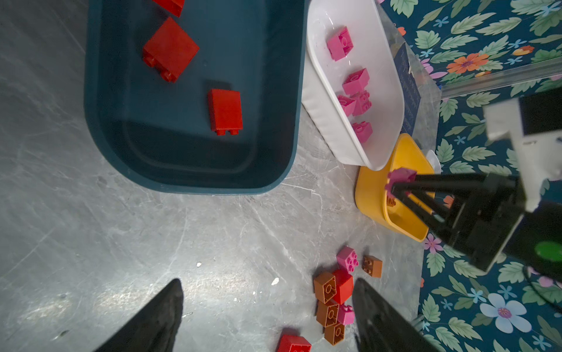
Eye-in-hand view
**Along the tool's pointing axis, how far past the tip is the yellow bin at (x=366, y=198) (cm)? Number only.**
24.3

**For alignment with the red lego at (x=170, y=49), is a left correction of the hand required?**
Yes

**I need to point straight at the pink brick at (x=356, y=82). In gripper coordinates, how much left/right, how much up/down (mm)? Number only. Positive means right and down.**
[138, -72]

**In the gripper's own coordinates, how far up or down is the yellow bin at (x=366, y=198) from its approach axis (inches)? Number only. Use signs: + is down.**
4.3

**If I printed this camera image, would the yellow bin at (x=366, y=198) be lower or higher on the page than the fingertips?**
Higher

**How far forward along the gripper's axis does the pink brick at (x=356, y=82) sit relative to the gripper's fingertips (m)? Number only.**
0.295

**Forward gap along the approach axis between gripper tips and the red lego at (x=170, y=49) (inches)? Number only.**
5.6

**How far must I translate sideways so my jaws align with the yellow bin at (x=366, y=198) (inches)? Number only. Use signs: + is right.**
6.7

